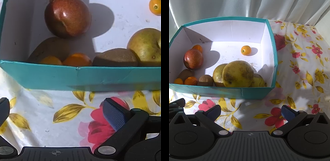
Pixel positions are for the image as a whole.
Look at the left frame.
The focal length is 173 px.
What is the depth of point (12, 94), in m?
0.250
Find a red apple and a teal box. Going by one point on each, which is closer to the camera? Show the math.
Red apple: pixel (67, 17), depth ≈ 22.5 cm
Teal box: pixel (101, 76), depth ≈ 16.2 cm
Depths: 16.2 < 22.5
Closer to the camera: teal box
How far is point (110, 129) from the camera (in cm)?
21.7
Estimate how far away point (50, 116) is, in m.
0.234
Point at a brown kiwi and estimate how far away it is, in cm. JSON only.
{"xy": [116, 57], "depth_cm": 19.6}
